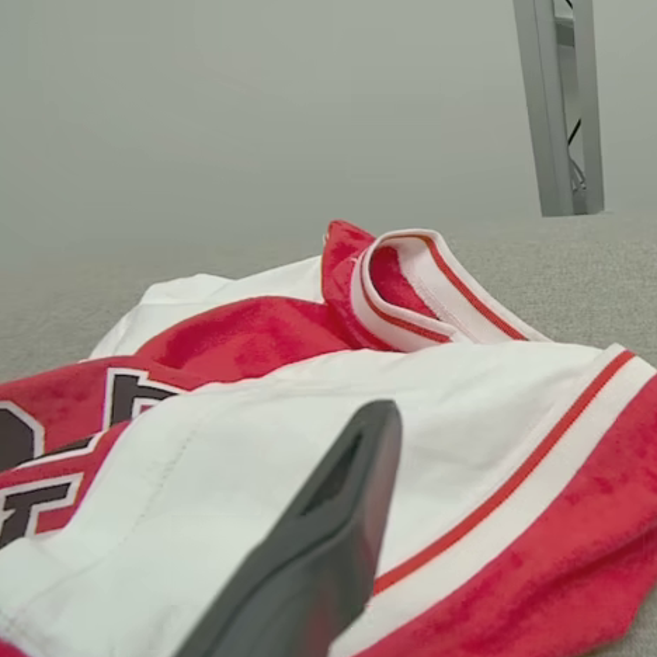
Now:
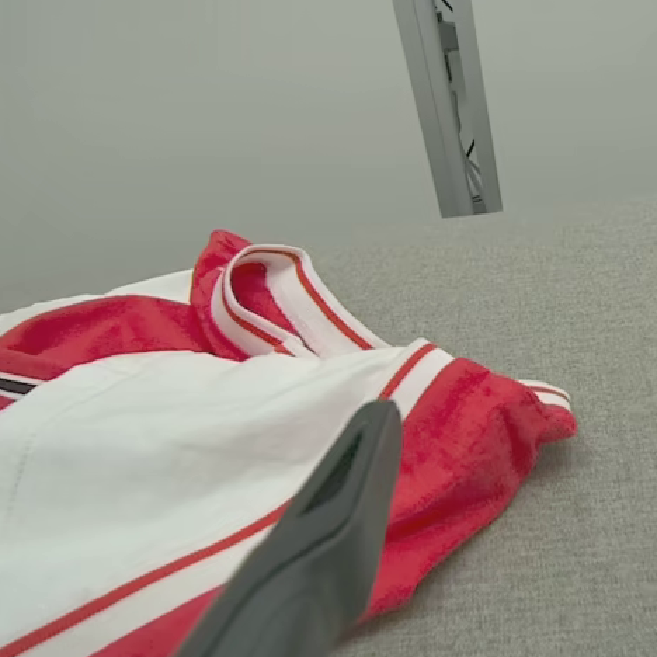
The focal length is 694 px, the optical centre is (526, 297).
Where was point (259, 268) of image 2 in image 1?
[391, 254]
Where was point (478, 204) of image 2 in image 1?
[580, 206]
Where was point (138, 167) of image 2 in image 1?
[248, 150]
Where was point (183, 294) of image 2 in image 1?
[315, 287]
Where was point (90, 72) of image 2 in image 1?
[209, 54]
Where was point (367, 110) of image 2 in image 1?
[475, 102]
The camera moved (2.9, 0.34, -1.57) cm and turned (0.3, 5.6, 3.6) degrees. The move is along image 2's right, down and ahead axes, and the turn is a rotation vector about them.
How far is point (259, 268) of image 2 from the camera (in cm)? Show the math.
Match in image 1: (391, 254)
Lens distortion: small
With the camera's turn undone = (391, 254) rotated by (-0.3, -5.6, -3.6) degrees = (317, 268)
Parallax in x = 317 - 259 = 58 px
Pixels from centre = 317 - 526 = -209 px
Depth = (focal length * move right - pixels from centre * move ahead) / parallax = (694 * 2.9 - (-209) * (-1.57)) / 58 = (2012.6 - 328.13) / 58 = 1684.47 / 58 = 29.0 cm
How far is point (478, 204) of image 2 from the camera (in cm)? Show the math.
Match in image 1: (580, 206)
Lens distortion: small
With the camera's turn undone = (580, 206) rotated by (-0.3, -5.6, -3.6) degrees = (506, 209)
Parallax in x = 506 - 478 = 28 px
Pixels from centre = 506 - 526 = -20 px
Depth = (focal length * move right - pixels from centre * move ahead) / parallax = (694 * 2.9 - (-20) * (-1.57)) / 28 = (2012.6 - 31.4) / 28 = 1981.2 / 28 = 70.8 cm
